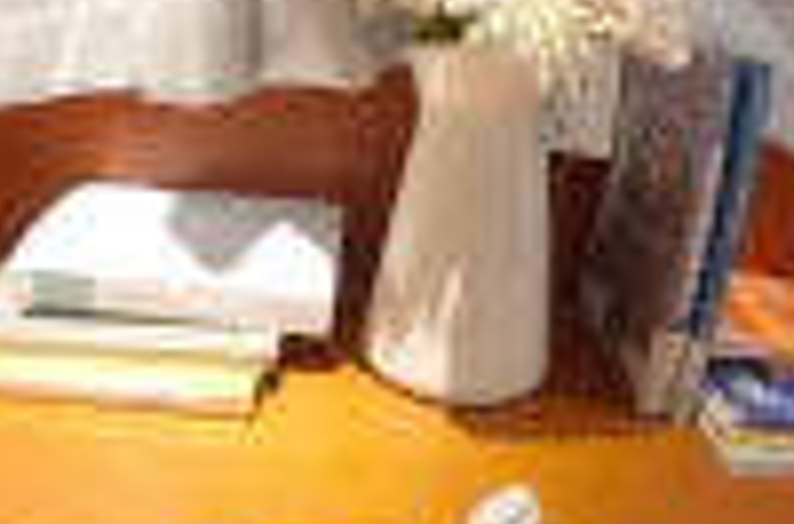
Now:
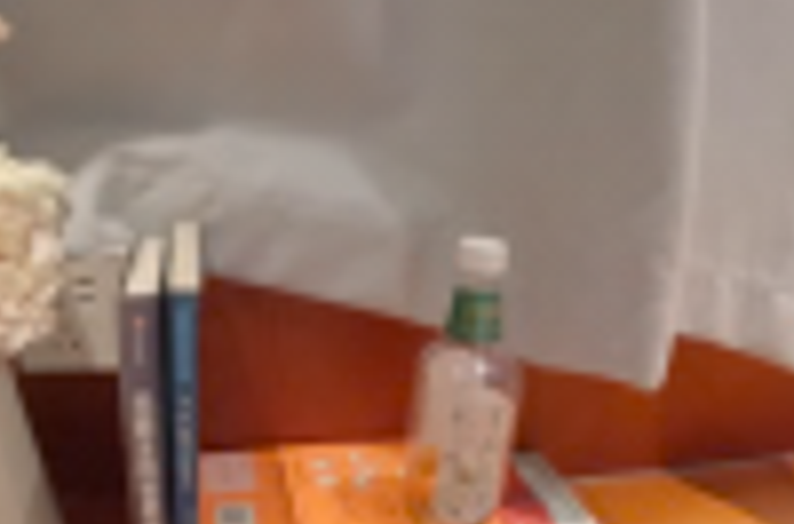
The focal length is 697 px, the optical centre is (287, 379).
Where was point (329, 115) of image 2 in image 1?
out of view
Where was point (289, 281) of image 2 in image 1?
hidden
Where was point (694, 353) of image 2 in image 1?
out of view
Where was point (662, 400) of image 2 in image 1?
out of view
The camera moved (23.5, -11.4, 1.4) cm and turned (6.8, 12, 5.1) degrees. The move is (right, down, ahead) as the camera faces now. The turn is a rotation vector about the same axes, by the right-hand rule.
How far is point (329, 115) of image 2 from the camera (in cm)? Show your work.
In image 1: out of view, so can't triangulate
Depth by eye ≈ 49.9 cm
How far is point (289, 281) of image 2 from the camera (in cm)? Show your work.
In image 1: hidden, so can't triangulate
Depth by eye ≈ 51.4 cm
